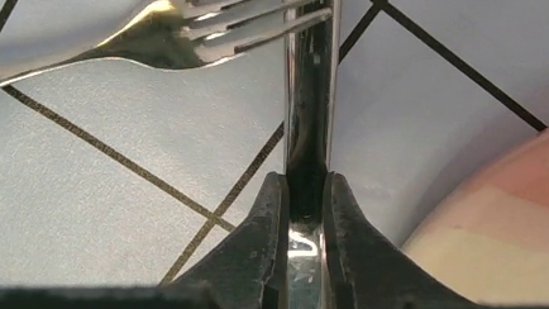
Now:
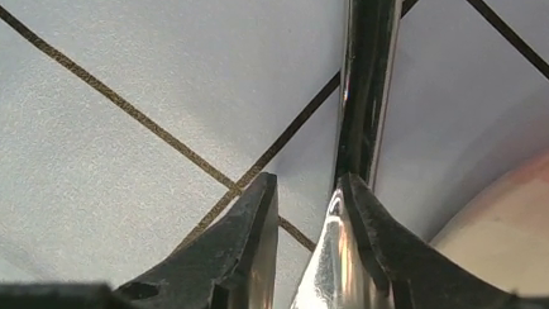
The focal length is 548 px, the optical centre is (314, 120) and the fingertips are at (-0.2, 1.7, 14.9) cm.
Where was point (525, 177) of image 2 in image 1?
[475, 186]
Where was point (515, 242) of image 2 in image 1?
[476, 246]
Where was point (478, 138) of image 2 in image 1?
[433, 153]
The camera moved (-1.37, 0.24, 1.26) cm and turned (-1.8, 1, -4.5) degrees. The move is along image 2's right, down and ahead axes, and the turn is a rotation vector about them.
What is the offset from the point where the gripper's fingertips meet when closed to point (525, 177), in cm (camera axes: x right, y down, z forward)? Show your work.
Match in image 1: (475, 186)
Lens distortion: small
Corrected for the turn = (475, 186) rotated by (1.8, -1, 4.5) degrees = (459, 180)
Disparity in x = 459 − 525 = -66 px
Pixels from centre = 459 − 314 = 145 px
Depth = (focal length × move right − pixels from centre × move ahead) ÷ disparity = (548 × (-1.37) − 145 × 1.26) ÷ (-66) = (-750.76 − 182.7) ÷ (-66) = -933.46 ÷ (-66) = 14.1 cm
Right of the camera = (x − centre x) × depth ÷ focal length = (525 − 314) × 14.1 ÷ 548 = 5.4 cm
Down from the camera = (y − centre y) × depth ÷ focal length = (177 − 120) × 14.1 ÷ 548 = 1.5 cm
From the fingertips = (right, down, depth) − fingertips = (5.4, 1.5, 14.1) − (-0.2, 1.7, 14.9) = (5.6, -0.2, -0.8) cm
Between the fingers? no
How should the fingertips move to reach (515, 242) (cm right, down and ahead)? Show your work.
Match in image 1: (476, 246)
Lens distortion: small
Corrected for the turn = (476, 246) rotated by (1.8, -1, 4.5) degrees = (455, 239)
Disparity in x = 455 − 515 = -60 px
Pixels from centre = 455 − 314 = 141 px
Depth = (focal length × move right − pixels from centre × move ahead) ÷ disparity = (548 × (-1.37) − 141 × 1.26) ÷ (-60) = (-750.76 − 177.66) ÷ (-60) = -928.42 ÷ (-60) = 15.5 cm
Right of the camera = (x − centre x) × depth ÷ focal length = (515 − 314) × 15.5 ÷ 548 = 5.7 cm
Down from the camera = (y − centre y) × depth ÷ focal length = (242 − 120) × 15.5 ÷ 548 = 3.5 cm
From the fingertips = (right, down, depth) − fingertips = (5.7, 3.5, 15.5) − (-0.2, 1.7, 14.9) = (5.9, 1.8, 0.6) cm
Between the fingers? no
